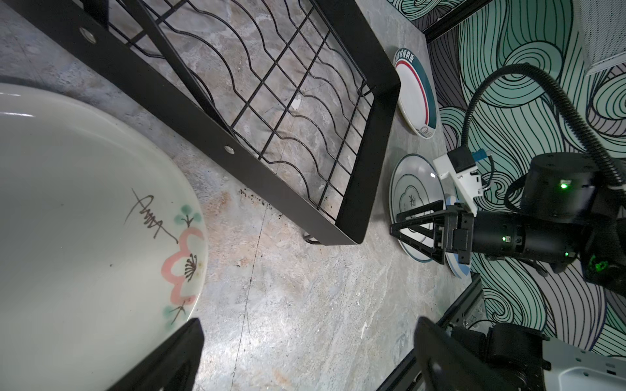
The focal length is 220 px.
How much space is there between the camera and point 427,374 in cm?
8.5

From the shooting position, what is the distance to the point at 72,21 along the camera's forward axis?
0.124m

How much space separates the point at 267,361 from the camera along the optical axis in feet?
0.738

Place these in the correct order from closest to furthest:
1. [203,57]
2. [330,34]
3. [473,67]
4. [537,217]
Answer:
[203,57] < [537,217] < [330,34] < [473,67]

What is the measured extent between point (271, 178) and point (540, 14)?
2.661 feet

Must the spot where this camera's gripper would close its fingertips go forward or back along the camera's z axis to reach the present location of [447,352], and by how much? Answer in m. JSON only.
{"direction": "back", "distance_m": 0.021}

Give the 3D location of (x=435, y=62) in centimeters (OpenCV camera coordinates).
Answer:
(41.4, -42.3, 71.6)

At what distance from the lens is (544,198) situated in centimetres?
24.2

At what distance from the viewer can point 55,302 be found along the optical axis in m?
0.139

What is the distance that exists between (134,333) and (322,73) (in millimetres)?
350

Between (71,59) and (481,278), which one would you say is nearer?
(71,59)

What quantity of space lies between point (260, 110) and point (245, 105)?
0.021 m

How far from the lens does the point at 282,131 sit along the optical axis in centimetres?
27.1

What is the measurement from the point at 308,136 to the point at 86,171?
8.70 inches

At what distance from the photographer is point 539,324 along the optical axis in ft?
1.925

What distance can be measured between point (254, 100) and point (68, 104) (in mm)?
151

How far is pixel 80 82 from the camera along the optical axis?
16.5cm

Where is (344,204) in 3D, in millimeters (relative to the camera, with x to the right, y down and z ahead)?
(46, 4, 289)

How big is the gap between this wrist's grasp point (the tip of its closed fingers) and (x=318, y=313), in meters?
0.196

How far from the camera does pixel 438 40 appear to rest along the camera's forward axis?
0.705m

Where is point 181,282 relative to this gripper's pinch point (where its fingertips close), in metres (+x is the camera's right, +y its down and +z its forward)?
(-0.100, 0.009, 0.081)

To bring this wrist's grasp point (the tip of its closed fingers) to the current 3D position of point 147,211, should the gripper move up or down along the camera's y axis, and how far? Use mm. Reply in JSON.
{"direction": "up", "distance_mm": 43}

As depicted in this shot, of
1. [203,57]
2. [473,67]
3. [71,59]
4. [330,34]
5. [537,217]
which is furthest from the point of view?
[473,67]

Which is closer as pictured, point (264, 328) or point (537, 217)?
point (264, 328)

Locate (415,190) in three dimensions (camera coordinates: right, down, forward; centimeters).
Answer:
(23.3, -2.0, 47.9)

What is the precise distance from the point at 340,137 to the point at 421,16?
619 mm
